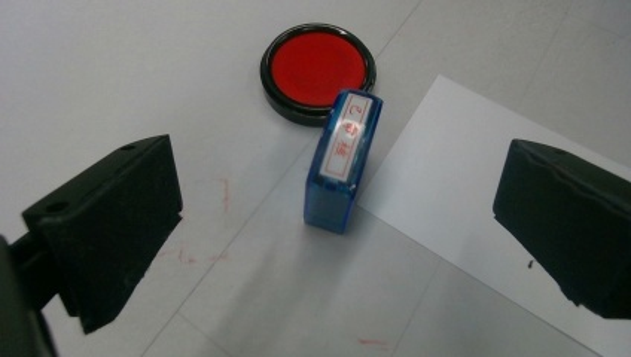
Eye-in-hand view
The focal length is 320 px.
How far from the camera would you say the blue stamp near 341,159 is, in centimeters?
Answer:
11.9 cm.
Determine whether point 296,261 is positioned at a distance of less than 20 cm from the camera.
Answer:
Yes.
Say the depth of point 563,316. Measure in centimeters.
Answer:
15.2 cm.
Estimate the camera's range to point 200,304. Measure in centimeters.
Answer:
15.1 cm.
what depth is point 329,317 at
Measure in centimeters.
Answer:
15.0 cm.
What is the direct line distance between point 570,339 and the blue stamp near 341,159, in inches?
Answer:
5.5 in.
